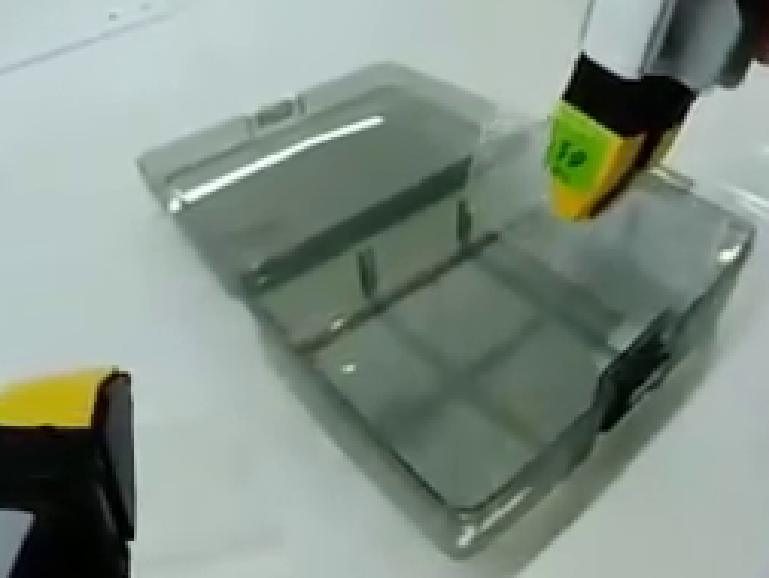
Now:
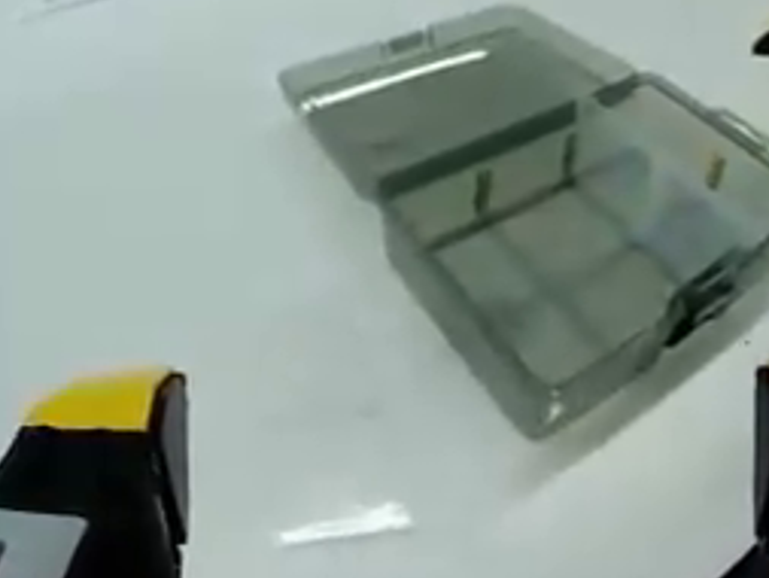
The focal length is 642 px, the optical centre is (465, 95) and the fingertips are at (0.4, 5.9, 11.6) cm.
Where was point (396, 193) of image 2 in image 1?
[268, 287]
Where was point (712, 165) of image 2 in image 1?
[628, 216]
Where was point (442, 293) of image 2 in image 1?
[327, 402]
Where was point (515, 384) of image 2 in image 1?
[422, 502]
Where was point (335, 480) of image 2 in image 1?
out of view
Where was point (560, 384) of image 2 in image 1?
[471, 505]
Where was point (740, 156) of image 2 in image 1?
[657, 202]
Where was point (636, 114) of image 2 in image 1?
[535, 167]
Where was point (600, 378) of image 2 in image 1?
[530, 481]
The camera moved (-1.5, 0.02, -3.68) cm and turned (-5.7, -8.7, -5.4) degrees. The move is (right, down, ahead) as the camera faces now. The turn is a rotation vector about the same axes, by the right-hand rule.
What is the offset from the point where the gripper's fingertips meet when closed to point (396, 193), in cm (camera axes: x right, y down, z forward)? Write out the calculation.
In image 1: (268, 287)
Lens distortion: too large to triangulate
Depth ~ 26.4 cm
Right of the camera = (x - centre x) * depth / focal length = (396 - 465) * 26.4 / 642 = -2.8 cm
Down from the camera = (y - centre y) * depth / focal length = (193 - 95) * 26.4 / 642 = 4.0 cm
From the fingertips = (right, down, depth) - fingertips = (-2.8, 4.0, 26.4) - (0.4, 5.9, 11.6) = (-3.2, -1.9, 14.8) cm
Is that point where the fingertips would close? no
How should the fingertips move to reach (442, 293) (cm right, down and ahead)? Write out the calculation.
In image 1: (327, 402)
Lens distortion: too large to triangulate
Depth ~ 22.0 cm
Right of the camera ~ -0.8 cm
Down from the camera ~ 7.0 cm
From the fingertips = (right, down, depth) - fingertips = (-0.8, 7.0, 22.0) - (0.4, 5.9, 11.6) = (-1.2, 1.1, 10.4) cm
Is that point where the fingertips would close? no
